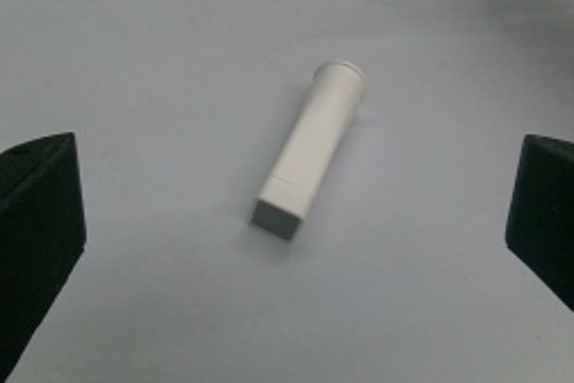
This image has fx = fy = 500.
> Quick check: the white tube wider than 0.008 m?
yes
